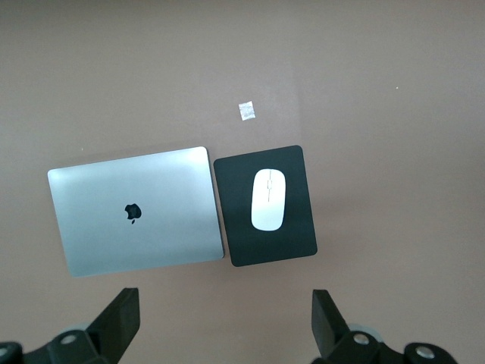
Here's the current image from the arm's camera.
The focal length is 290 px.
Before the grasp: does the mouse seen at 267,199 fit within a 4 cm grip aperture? No.
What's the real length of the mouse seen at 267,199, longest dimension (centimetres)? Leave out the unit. 11.4
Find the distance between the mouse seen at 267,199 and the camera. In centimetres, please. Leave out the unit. 53.7
